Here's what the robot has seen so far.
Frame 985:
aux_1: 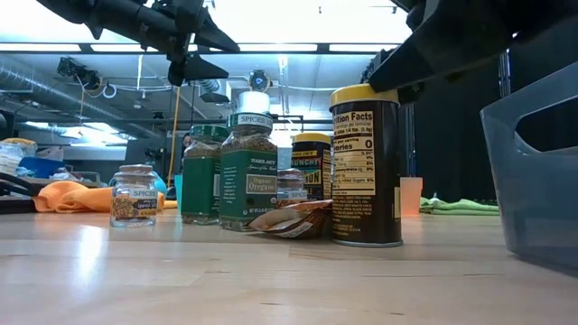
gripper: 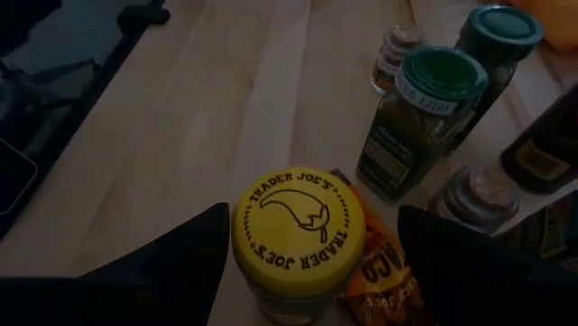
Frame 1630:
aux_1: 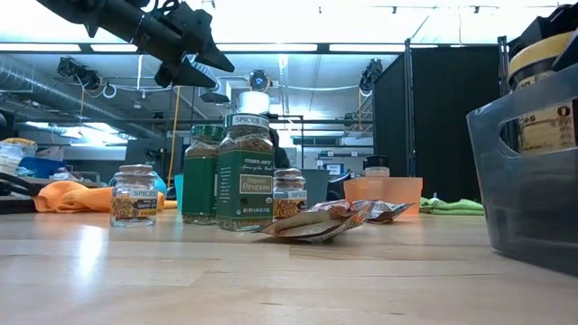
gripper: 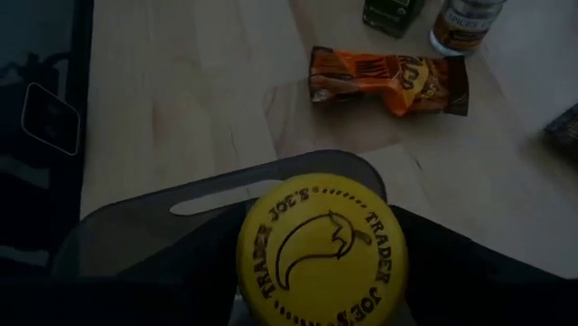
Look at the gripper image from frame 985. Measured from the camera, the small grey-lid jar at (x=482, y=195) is 16.9 cm away.
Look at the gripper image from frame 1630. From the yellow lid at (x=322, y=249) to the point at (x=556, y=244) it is 19.1 cm.
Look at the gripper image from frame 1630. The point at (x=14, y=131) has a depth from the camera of 18.4 cm.
